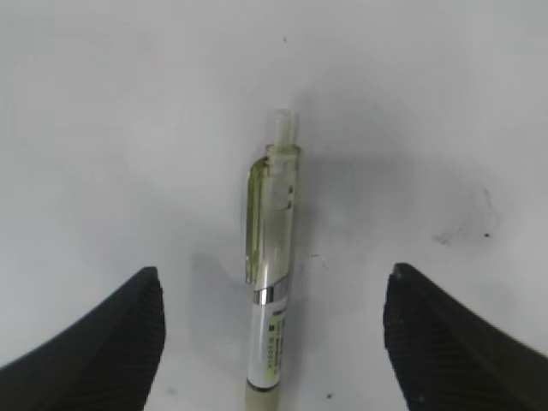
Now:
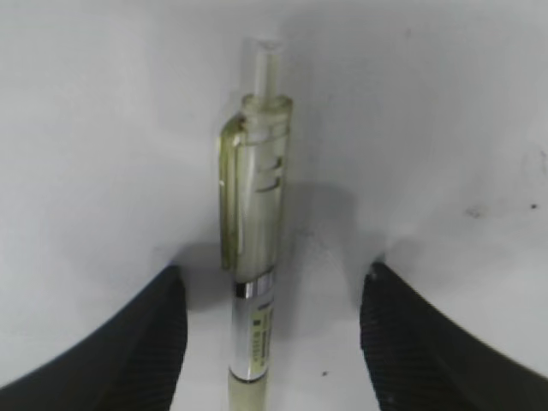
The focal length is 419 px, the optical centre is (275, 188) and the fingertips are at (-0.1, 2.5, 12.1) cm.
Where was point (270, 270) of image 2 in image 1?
[284, 278]
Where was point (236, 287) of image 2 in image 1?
[255, 295]
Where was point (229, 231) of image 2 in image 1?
[252, 249]
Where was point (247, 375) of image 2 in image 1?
[261, 383]
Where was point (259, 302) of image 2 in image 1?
[273, 308]
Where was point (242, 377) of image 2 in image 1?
[257, 384]
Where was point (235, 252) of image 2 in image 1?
[256, 266]
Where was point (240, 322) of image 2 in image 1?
[257, 328]
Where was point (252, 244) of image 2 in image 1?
[269, 254]
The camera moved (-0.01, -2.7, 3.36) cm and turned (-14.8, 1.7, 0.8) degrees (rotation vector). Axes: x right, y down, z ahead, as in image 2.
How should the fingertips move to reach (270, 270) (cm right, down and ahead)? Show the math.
Match in image 1: (284, 278)
Lens distortion: small
Corrected for the turn = (284, 278) rotated by (14.8, -1.7, -0.8) degrees = (272, 168)
Shift in y = 168 - 270 = -102 px
Pixels from centre = 168 - 188 = -20 px
Depth = (focal length * move down - pixels from centre * move ahead) / shift = (419 * (-2.7) - (-20) * 3.36) / (-102) = (-1131.3 - (-67.2)) / (-102) = -1064.1 / (-102) = 10.4 cm
Right of the camera = (x - centre x) * depth / focal length = (270 - 275) * 10.4 / 419 = -0.1 cm
Down from the camera = (y - centre y) * depth / focal length = (270 - 188) * 10.4 / 419 = 2.0 cm
From the fingertips = (right, down, depth) - fingertips = (-0.1, 2.0, 10.4) - (-0.1, 2.5, 12.1) = (0.0, -0.5, -1.7) cm
Would the fingertips close on that exact spot? maybe
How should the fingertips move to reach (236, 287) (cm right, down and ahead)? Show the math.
Match in image 1: (255, 295)
Lens distortion: small
Corrected for the turn = (255, 295) rotated by (14.8, -1.7, -0.8) degrees = (244, 185)
Shift in y = 185 - 287 = -102 px
Pixels from centre = 185 - 188 = -3 px
Depth = (focal length * move down - pixels from centre * move ahead) / shift = (419 * (-2.7) - (-3) * 3.36) / (-102) = (-1131.3 - (-10.08)) / (-102) = -1121.22 / (-102) = 11.0 cm
Right of the camera = (x - centre x) * depth / focal length = (236 - 275) * 11.0 / 419 = -1.0 cm
Down from the camera = (y - centre y) * depth / focal length = (287 - 188) * 11.0 / 419 = 2.6 cm
From the fingertips = (right, down, depth) - fingertips = (-1.0, 2.6, 11.0) - (-0.1, 2.5, 12.1) = (-0.9, 0.1, -1.1) cm
Would the fingertips close on that exact spot? yes
